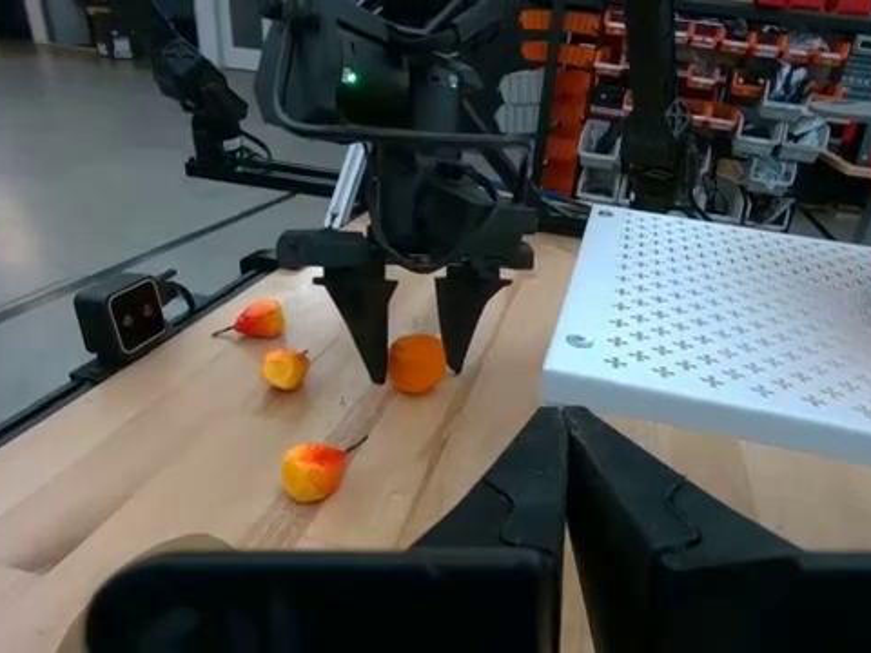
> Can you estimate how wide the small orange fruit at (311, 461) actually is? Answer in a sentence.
The span of the small orange fruit at (311, 461) from edge to edge is 3.1 centimeters.
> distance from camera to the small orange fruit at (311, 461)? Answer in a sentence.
The camera sees the small orange fruit at (311, 461) at a depth of 30.4 centimeters.
